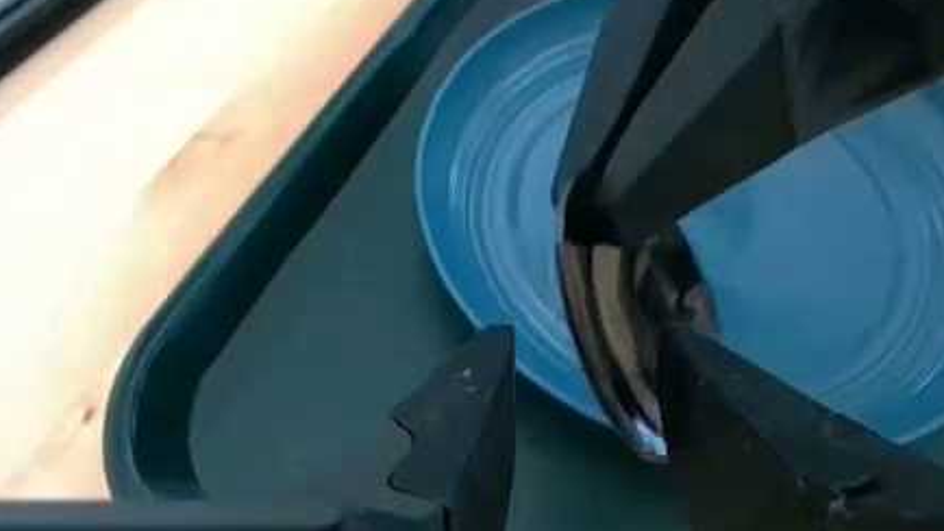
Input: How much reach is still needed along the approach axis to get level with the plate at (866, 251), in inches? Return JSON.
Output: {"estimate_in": 8.2}
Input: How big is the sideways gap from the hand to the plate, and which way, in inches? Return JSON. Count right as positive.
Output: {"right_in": 5.9}
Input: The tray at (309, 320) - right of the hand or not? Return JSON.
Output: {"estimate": false}
